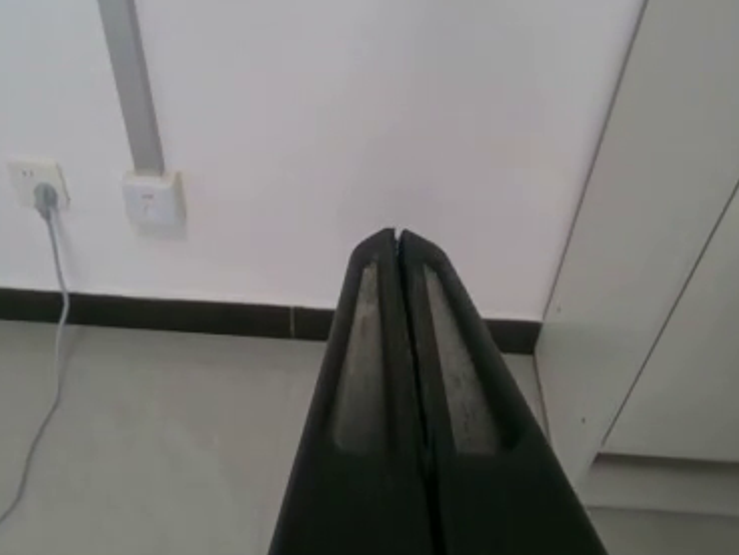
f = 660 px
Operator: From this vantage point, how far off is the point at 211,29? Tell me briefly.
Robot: I'd estimate 778 mm.
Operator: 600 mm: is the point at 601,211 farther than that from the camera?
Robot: yes
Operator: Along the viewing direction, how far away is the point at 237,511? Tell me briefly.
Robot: I'd estimate 910 mm.
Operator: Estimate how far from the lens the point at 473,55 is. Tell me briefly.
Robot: Somewhere near 800 mm.
